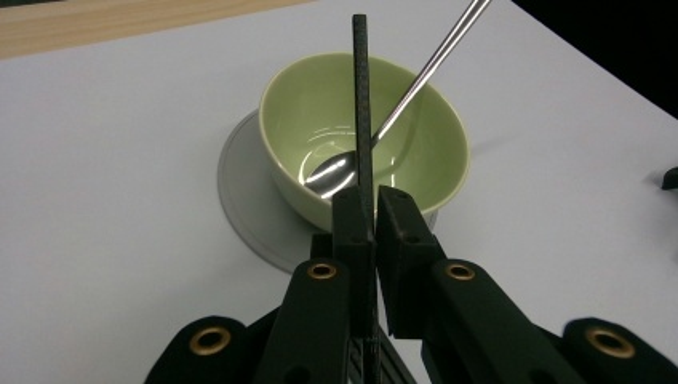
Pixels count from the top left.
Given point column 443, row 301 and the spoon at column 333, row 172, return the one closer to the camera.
point column 443, row 301
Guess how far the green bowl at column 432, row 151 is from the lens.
~9.2 inches
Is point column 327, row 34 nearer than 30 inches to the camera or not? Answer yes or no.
yes
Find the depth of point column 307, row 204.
~6.9 inches
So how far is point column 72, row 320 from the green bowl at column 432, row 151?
~8.9 inches
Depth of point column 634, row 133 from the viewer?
~14.7 inches
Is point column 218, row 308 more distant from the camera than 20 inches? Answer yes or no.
no
